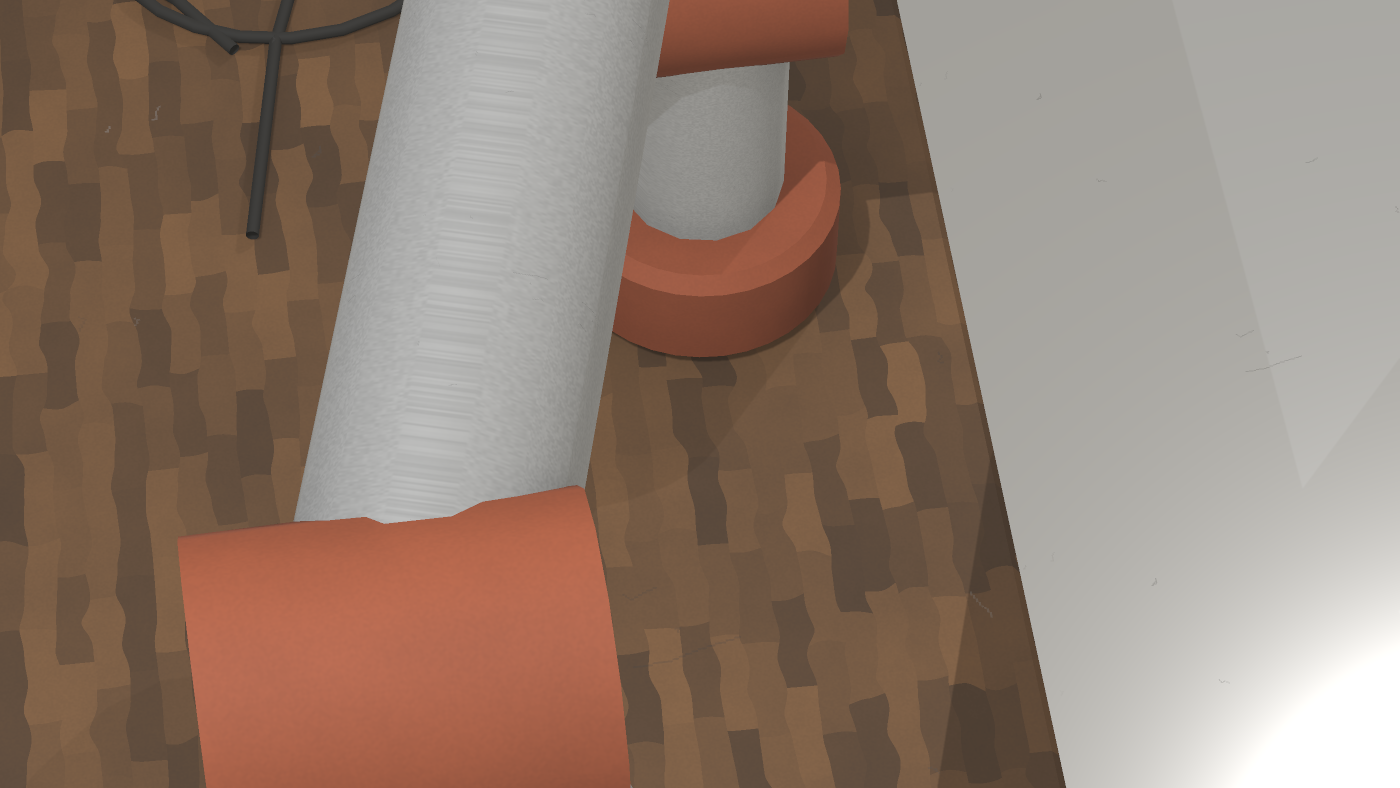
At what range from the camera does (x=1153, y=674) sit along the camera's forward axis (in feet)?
6.87

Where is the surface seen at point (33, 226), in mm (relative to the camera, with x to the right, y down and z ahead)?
(-186, -47, 1172)

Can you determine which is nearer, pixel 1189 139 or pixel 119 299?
pixel 119 299

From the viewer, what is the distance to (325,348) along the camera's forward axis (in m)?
1.15

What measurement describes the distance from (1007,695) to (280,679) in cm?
48.7

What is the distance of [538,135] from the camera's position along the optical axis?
67.6cm

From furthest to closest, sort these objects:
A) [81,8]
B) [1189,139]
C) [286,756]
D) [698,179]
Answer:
[1189,139] > [81,8] > [698,179] > [286,756]

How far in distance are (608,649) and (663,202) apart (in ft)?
1.65

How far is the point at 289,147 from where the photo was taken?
119.0 centimetres

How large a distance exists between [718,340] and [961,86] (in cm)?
120.2

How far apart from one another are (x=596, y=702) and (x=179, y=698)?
47.2cm

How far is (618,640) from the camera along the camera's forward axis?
109.2 centimetres

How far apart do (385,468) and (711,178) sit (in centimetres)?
47.0

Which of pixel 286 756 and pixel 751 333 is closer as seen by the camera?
pixel 286 756

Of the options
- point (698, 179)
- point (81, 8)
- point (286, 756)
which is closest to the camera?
point (286, 756)

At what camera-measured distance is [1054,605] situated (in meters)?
2.12

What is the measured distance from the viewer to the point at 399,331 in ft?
2.16

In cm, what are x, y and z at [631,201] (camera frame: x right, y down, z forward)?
(-1.1, -3.2, 69.2)

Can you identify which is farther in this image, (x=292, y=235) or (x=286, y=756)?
(x=292, y=235)

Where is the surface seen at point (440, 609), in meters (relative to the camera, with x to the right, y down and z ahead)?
(-0.039, 0.032, 0.625)

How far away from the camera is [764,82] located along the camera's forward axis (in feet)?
3.56

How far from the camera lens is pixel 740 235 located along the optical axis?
112.9cm

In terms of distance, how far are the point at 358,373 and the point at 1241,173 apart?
5.479ft
